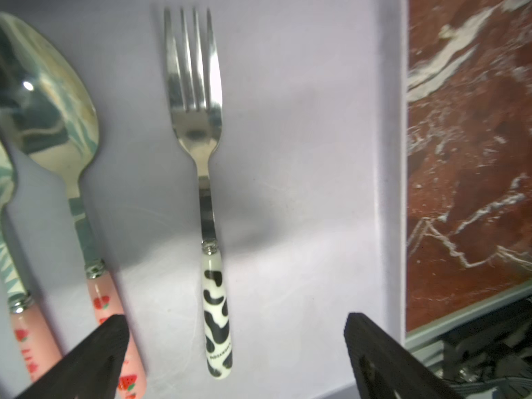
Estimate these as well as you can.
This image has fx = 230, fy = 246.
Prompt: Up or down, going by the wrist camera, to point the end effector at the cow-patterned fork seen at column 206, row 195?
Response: up

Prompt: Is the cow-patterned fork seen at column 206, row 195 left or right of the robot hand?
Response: left

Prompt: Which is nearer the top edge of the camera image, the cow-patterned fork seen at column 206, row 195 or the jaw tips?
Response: the cow-patterned fork seen at column 206, row 195

